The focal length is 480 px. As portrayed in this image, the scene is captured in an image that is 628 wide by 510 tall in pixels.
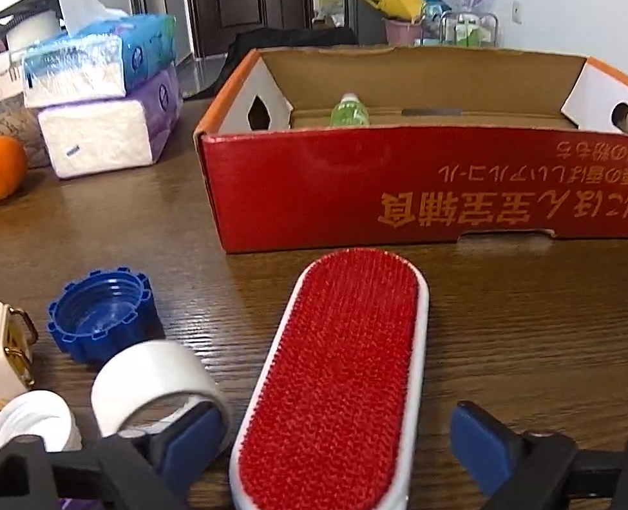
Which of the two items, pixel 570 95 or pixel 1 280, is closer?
pixel 1 280

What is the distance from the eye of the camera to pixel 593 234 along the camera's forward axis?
0.26 meters

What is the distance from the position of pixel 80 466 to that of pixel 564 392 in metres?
0.18

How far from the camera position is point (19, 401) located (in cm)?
16.9

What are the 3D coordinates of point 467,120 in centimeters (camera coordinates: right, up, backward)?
(14.4, 13.0, -43.2)

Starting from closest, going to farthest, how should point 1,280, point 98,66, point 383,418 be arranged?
point 383,418 → point 1,280 → point 98,66

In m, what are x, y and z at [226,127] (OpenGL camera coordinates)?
(-0.050, 0.073, -0.265)

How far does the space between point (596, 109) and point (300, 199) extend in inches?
12.68

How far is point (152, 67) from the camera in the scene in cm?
40.2

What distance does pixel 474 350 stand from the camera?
199 mm

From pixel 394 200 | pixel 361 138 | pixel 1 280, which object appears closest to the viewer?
pixel 361 138

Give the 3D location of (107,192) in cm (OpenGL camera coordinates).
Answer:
(-16.6, 5.2, -36.1)

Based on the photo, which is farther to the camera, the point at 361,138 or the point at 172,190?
the point at 172,190

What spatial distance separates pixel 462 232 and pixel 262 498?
0.19 meters

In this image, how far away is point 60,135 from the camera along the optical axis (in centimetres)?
36.8

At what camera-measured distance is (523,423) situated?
165mm

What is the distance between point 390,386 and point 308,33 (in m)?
1.66

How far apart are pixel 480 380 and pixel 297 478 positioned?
9.5 cm

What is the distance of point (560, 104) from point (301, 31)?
1366mm

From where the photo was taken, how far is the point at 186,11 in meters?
4.15

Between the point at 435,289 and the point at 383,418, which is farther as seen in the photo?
the point at 435,289

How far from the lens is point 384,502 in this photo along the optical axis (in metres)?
0.12

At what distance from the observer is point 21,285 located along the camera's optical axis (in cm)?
26.7
